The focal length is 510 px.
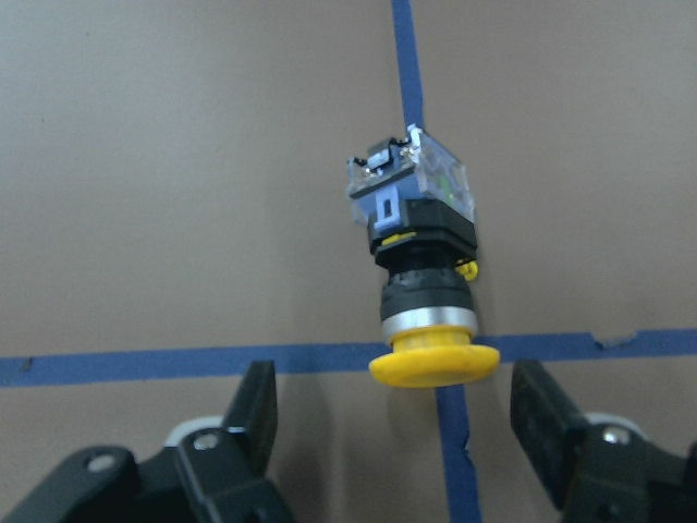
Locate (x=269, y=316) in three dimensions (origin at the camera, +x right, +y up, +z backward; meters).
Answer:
(-0.030, -0.019, -0.174)

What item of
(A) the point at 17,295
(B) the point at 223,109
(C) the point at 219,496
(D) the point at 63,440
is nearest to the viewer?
(C) the point at 219,496

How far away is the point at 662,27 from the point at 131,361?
284 millimetres

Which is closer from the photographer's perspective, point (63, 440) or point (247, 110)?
point (63, 440)

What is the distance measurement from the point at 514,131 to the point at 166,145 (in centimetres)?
14.4

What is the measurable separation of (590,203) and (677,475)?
126mm

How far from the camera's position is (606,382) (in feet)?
0.555

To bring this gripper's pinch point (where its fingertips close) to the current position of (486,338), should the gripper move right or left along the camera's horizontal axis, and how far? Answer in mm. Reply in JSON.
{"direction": "right", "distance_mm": 33}

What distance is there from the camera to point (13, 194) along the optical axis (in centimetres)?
19.1

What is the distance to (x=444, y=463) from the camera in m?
0.155

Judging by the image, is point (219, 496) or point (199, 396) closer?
point (219, 496)

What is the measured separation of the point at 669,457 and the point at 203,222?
157mm

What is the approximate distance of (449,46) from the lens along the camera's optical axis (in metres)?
0.238

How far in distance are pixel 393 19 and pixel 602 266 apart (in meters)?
0.150

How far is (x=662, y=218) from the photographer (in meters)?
0.200

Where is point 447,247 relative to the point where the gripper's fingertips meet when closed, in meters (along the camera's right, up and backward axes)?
(0.017, 0.042, -0.002)

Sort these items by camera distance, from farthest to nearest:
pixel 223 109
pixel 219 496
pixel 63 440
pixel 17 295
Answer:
pixel 223 109 > pixel 17 295 > pixel 63 440 > pixel 219 496

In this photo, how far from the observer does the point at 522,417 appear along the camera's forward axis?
14.7 cm

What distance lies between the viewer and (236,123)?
21.1 cm

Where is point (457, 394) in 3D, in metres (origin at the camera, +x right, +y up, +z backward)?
(0.033, -0.044, -0.165)

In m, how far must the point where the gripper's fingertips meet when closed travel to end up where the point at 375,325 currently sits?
0.023

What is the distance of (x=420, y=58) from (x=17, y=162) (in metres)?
0.174

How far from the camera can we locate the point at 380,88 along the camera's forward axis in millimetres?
224

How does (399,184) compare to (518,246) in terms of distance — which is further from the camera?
(518,246)

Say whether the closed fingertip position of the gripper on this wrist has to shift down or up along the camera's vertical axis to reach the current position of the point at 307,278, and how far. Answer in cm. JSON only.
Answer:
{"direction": "up", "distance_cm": 3.2}

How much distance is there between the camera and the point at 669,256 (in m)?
0.193

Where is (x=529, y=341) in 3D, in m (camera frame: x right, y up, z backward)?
(0.059, -0.028, -0.174)
